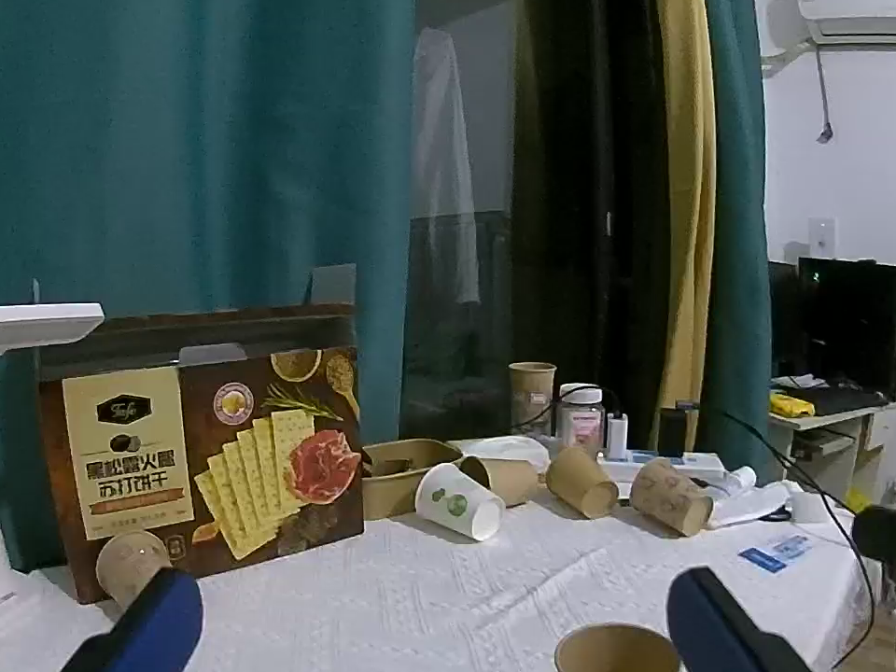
Prompt: Which one is the better candidate to cover up the other by being placed over it, the brown paper cup @ (617, 670) or the cracker box @ (213, 434)?
Response: the cracker box

Prompt: Suppose the cracker box @ (213, 434) gets bumped rightward in the photo. Does that move it toward the centre?
Response: yes

Prompt: If a tool must reach the white cup @ (451, 497) from the side facing the brown paper cup @ (617, 670), is that right or left, from the camera's view?
Response: right

Prompt: Working rightmost-first in the camera view, which should be grasped before the other, the white cup @ (451, 497) or the brown paper cup @ (617, 670)?
Response: the brown paper cup

